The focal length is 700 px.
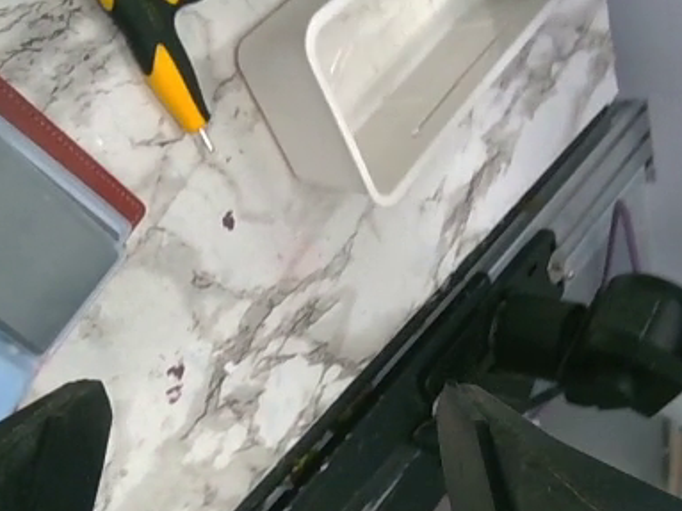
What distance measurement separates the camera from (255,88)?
34.4 cm

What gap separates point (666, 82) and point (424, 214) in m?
0.349

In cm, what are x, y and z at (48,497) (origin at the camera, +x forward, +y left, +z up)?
(11.1, 4.9, -4.0)

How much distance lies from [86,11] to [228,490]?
24.6 centimetres

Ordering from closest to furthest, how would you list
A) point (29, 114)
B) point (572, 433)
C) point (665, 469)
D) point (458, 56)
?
point (29, 114) → point (458, 56) → point (572, 433) → point (665, 469)

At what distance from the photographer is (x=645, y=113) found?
27.82 inches

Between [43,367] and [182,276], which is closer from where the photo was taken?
[43,367]

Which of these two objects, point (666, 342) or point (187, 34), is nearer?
point (187, 34)

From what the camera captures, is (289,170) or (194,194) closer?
(194,194)

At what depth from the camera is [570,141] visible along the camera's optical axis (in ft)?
2.042

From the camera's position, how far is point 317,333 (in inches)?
16.07

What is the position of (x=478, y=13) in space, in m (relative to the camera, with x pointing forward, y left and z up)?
(0.466, -0.088, 0.155)

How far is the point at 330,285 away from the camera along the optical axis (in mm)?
412

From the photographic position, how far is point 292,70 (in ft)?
1.016

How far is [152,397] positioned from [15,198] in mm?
118

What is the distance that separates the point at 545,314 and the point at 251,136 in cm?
26.7

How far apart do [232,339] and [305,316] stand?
54 mm

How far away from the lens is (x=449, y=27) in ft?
1.513

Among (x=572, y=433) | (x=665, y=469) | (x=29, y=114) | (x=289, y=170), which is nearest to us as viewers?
(x=29, y=114)

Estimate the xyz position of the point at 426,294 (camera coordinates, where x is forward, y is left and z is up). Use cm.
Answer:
(48.7, -5.9, -2.8)

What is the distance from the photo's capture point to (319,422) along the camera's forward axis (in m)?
0.418

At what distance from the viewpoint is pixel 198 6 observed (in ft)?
1.069

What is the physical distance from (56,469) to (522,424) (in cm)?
7.9
